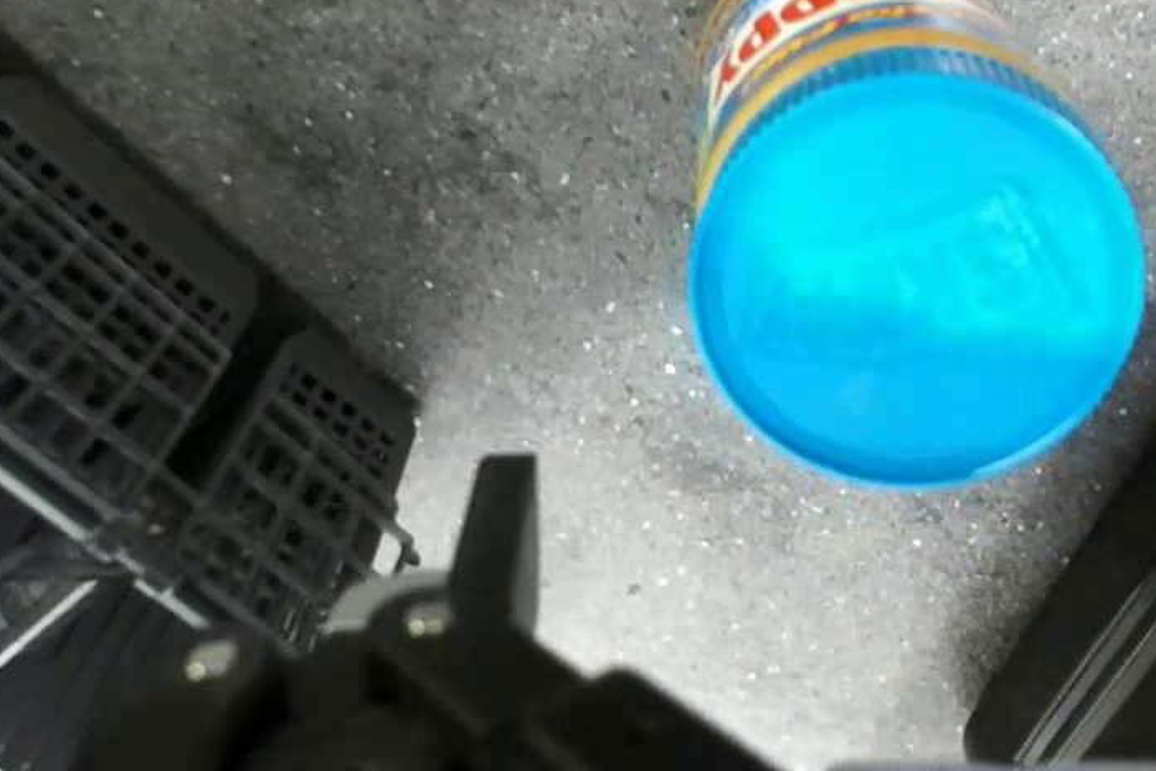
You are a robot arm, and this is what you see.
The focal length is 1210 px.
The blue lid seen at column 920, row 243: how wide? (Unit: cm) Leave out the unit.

6.6

